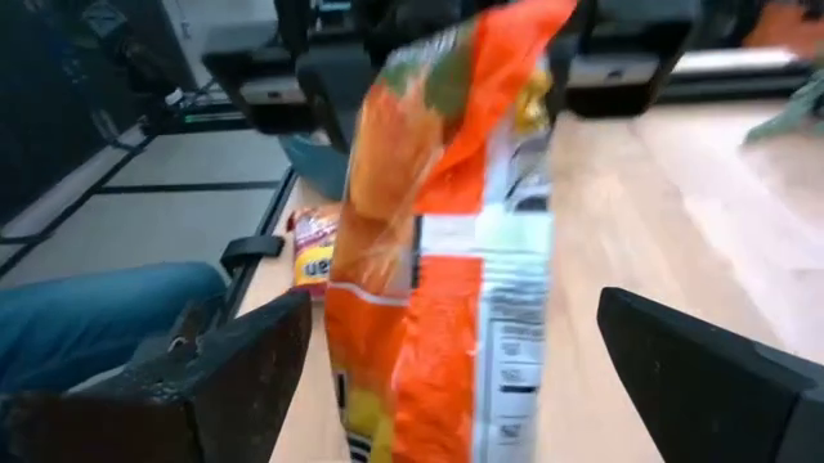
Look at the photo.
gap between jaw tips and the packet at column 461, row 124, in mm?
approx. 52 mm
